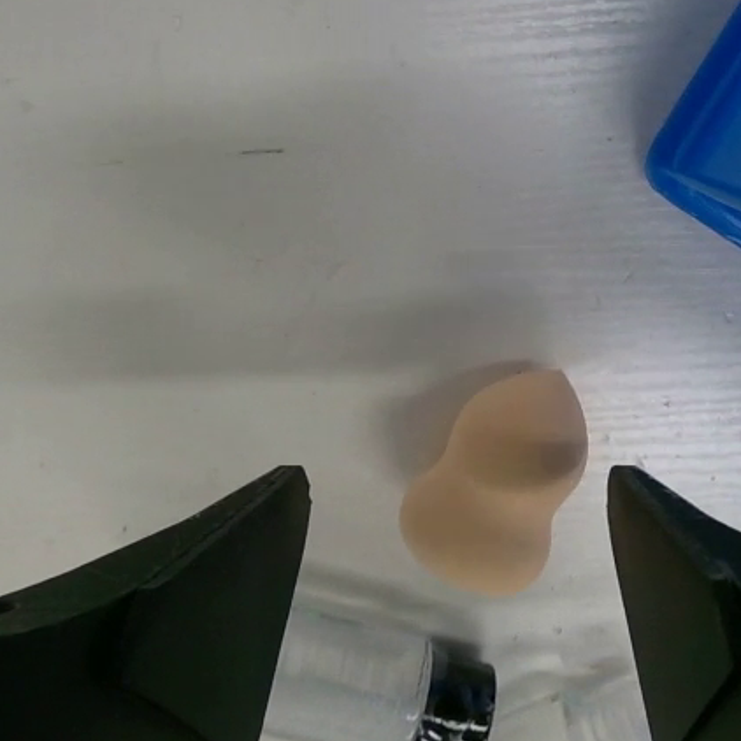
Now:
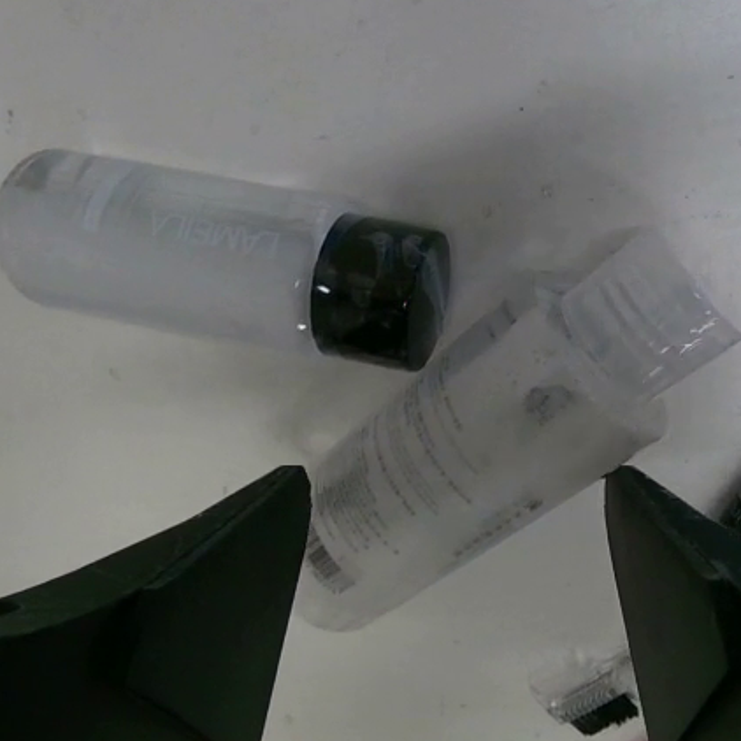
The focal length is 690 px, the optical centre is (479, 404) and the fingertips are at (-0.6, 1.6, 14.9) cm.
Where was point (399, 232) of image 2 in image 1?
[475, 684]
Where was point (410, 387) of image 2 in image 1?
out of view
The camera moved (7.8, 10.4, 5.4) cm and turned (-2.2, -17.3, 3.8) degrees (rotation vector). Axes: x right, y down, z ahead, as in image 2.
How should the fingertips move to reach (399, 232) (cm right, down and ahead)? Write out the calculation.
Match in image 1: (475, 684)
Lens distortion: small
Without the rotation = (475, 684) rotated by (2.2, 17.3, -3.8) degrees = (707, 659)
Parallax in y = 659 − 232 = 427 px
Pixels from centre = 659 − 404 = 255 px
Depth = (focal length × move down − pixels from centre × move ahead) ÷ parallax = (690 × 10.4 − 255 × 5.4) ÷ 427 = (7176 − 1377) ÷ 427 = 5799 ÷ 427 = 13.6 cm
Right of the camera = (x − centre x) × depth ÷ focal length = (399 − 479) × 13.6 ÷ 690 = -1.6 cm
Down from the camera = (y − centre y) × depth ÷ focal length = (232 − 404) × 13.6 ÷ 690 = -3.4 cm
Offset = (right, down, depth) − fingertips = (-1.6, -3.4, 13.6) − (-0.6, 1.6, 14.9) = (-1.0, -5.0, -1.3) cm
If I closed now, would that point be between the fingertips? no
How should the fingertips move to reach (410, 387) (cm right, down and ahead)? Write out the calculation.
Match in image 1: out of view, so can't triangulate
Estimated depth ≈ 14.6 cm
Right of the camera = (x − centre x) × depth ÷ focal length = (410 − 479) × 14.6 ÷ 690 = -1.5 cm
Down from the camera = (y − centre y) × depth ÷ focal length = (387 − 404) × 14.6 ÷ 690 = -0.4 cm
Offset = (right, down, depth) − fingertips = (-1.5, -0.4, 14.6) − (-0.6, 1.6, 14.9) = (-0.9, -2.0, -0.3) cm
If I closed now, would that point be between the fingertips? maybe
